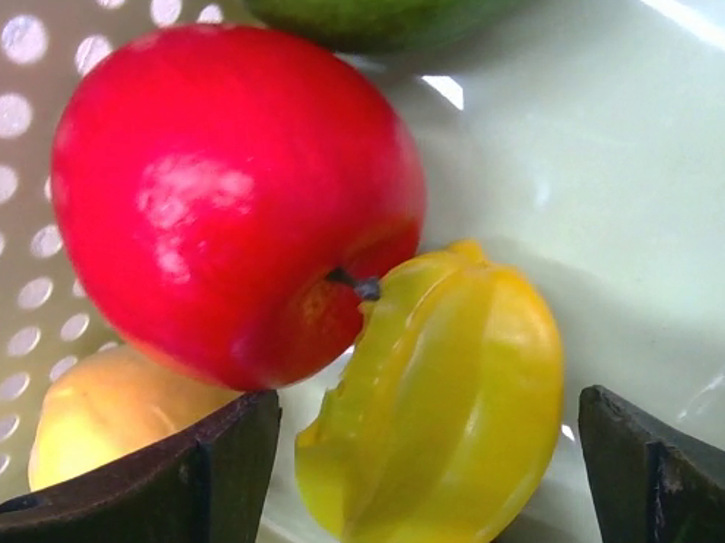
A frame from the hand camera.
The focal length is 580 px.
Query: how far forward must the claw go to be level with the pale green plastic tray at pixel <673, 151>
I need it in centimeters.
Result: 5 centimeters
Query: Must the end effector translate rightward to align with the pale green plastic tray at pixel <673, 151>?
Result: yes
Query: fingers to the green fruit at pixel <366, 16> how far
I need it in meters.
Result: 0.09 meters
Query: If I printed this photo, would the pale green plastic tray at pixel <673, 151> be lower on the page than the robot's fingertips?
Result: no
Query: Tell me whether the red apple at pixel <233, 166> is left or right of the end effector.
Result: left
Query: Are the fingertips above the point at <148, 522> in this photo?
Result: yes
